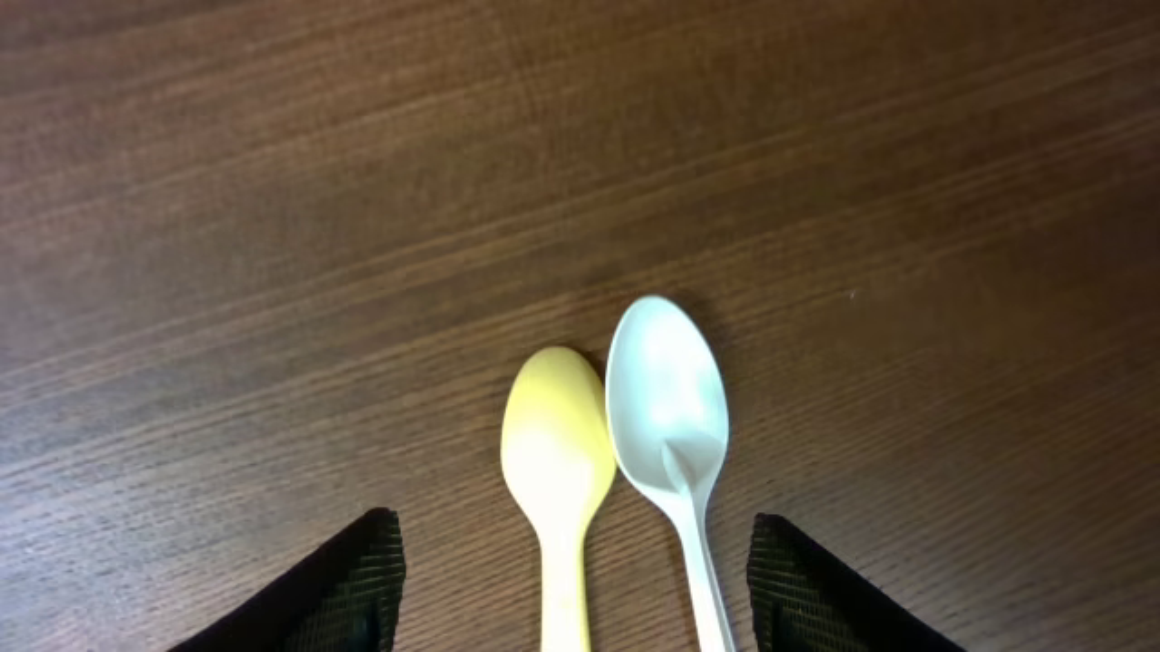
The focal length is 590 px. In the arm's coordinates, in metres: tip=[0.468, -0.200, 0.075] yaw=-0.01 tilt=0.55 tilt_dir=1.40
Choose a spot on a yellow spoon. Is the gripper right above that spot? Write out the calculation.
Yellow spoon: at (557, 459)
Where the gripper would land: (549, 475)
Gap right in the image ≈ 0.002 m
Gap up in the image ≈ 0.004 m
Image right, in the arm's axes = (cos(yaw), sin(yaw)) = (cos(-0.01), sin(-0.01)) = (1.000, -0.010)
Image up, in the arm's axes = (-sin(yaw), cos(yaw)) = (0.010, 1.000)
Move = gap right × image right + gap up × image up = 0.002 × (1.000, -0.010) + 0.004 × (0.010, 1.000) = (0.002, 0.004) m
New position = tip + move = (0.468, -0.200) + (0.002, 0.004) = (0.470, -0.196) m
Distance to move = √(0.002² + 0.004²) = 0.004 m
Lined up (within 0.02 m)? 0.004 < 0.02, so yes
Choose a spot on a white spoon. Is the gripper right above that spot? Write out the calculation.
White spoon: at (666, 390)
Where the gripper would land: (549, 475)
Gap right in the image ≈ 0.035 m
Gap up in the image ≈ 0.024 m
Image right, in the arm's axes = (cos(yaw), sin(yaw)) = (cos(-0.01), sin(-0.01)) = (1.000, -0.010)
Image up, in the arm's axes = (-sin(yaw), cos(yaw)) = (0.010, 1.000)
Move = gap right × image right + gap up × image up = 0.035 × (1.000, -0.010) + 0.024 × (0.010, 1.000) = (0.035, 0.024) m
New position = tip + move = (0.468, -0.200) + (0.035, 0.024) = (0.503, -0.176) m
Distance to move = √(0.035² + 0.024²) = 0.042 m
Lined up (within 0.02 m)? 0.042 ≥ 0.02, so no
